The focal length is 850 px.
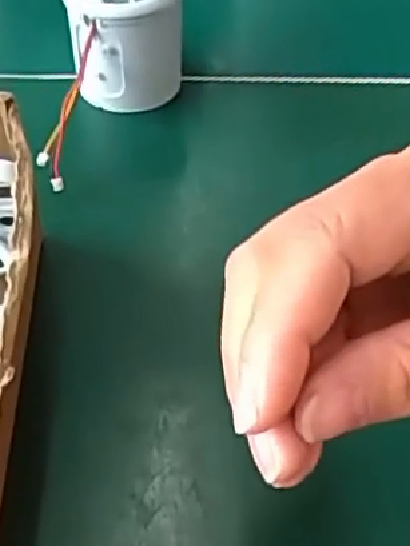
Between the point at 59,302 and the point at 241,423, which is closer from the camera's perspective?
the point at 241,423

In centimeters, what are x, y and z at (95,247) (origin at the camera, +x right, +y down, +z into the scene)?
(-4.7, -1.1, 36.3)

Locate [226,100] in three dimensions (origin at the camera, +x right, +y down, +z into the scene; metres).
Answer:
(0.010, -0.085, 0.425)

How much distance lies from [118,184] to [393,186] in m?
0.207

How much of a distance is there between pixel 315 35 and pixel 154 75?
413 millimetres

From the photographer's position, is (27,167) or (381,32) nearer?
(27,167)

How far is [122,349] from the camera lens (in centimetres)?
33.0

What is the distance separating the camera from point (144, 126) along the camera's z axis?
0.410 m

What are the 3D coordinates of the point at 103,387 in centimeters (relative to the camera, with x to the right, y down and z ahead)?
(-3.8, 4.3, 31.0)

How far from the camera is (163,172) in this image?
400 millimetres

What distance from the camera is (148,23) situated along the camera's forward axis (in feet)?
1.230

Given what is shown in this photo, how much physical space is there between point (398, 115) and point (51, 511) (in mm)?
266

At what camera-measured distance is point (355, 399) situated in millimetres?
192

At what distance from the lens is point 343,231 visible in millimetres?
189

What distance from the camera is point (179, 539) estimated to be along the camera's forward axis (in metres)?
0.263

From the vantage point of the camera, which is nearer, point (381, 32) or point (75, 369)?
point (75, 369)

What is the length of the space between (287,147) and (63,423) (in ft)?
0.641

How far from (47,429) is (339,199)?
0.140 m

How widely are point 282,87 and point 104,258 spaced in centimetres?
13.5

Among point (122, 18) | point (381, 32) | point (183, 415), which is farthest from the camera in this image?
point (381, 32)

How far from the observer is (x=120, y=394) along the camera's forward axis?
309 millimetres

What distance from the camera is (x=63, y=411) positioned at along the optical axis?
295 mm

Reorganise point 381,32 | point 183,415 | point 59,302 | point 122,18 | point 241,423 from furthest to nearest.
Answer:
1. point 381,32
2. point 122,18
3. point 59,302
4. point 183,415
5. point 241,423
